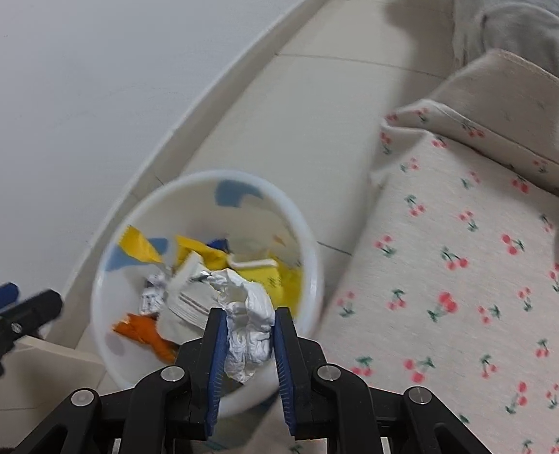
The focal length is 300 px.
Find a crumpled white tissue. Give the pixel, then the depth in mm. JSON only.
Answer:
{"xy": [248, 337], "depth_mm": 124}

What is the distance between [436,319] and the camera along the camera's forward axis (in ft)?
0.457

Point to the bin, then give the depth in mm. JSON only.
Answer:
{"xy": [312, 269], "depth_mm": 172}

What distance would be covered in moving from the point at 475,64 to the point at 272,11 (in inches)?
34.58

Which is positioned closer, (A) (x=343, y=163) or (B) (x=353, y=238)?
(B) (x=353, y=238)

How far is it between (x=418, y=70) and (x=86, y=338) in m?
1.090

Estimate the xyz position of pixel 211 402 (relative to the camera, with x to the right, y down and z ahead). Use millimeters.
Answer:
(-17, 47, 69)

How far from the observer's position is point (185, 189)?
242 millimetres

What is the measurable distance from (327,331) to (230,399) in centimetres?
6.7

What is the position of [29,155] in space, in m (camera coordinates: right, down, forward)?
(-0.425, -0.133, 0.375)

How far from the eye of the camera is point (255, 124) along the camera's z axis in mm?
720

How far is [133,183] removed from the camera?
58.9 cm

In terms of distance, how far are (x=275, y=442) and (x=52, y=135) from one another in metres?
0.557

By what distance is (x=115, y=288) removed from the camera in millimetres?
228

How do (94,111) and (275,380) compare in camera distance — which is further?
(94,111)

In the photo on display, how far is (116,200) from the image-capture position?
0.573 m

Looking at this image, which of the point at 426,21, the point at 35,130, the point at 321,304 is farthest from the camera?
the point at 426,21

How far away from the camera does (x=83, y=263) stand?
524 millimetres

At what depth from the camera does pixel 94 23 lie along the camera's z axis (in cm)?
38.1
